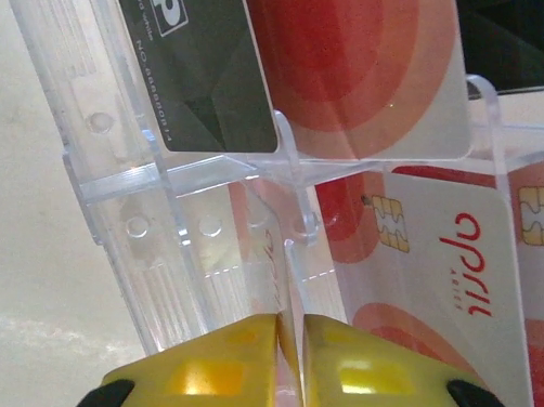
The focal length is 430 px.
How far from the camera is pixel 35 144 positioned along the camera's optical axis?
134 millimetres

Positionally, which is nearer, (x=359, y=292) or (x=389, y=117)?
(x=389, y=117)

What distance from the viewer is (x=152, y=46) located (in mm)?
99

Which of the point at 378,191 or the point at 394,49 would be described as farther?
the point at 378,191

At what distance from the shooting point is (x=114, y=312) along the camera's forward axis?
0.153 meters

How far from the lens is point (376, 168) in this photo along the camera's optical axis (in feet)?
0.269

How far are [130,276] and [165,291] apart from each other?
1.3cm

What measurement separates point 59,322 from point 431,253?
0.426 feet

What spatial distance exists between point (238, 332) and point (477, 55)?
64mm

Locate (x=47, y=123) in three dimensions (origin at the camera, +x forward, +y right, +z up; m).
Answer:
(0.133, -0.070, 0.025)

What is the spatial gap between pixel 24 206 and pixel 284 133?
0.104 metres

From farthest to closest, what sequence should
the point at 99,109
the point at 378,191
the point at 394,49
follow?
1. the point at 99,109
2. the point at 378,191
3. the point at 394,49

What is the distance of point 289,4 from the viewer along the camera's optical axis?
7.5cm

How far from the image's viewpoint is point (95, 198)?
0.141m

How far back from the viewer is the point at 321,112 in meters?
0.080

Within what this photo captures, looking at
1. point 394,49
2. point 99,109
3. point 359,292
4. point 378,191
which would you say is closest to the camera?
point 394,49

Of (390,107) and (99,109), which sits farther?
(99,109)

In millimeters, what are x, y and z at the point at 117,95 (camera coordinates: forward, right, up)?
(135, -49, 34)

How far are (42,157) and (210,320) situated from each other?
8.0 cm

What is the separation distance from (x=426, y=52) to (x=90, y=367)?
0.504 ft

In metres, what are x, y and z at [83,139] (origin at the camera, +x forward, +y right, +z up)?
(0.136, -0.060, 0.021)

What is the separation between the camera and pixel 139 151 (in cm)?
14.0

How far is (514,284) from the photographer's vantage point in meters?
0.065
